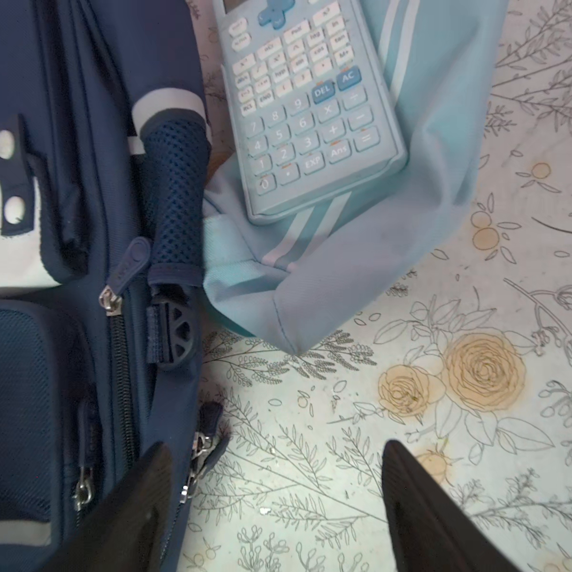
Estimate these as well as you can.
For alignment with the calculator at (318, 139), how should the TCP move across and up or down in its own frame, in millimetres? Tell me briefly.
It's 23 millimetres right and 74 millimetres up.
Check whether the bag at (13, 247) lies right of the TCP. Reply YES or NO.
NO
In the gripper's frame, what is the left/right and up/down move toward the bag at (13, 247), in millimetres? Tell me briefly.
Go 138 millimetres left and 25 millimetres up.
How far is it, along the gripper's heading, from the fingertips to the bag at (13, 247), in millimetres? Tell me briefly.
Estimated 99 millimetres.
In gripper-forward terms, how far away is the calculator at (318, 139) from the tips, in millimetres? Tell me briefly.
That'd be 107 millimetres.
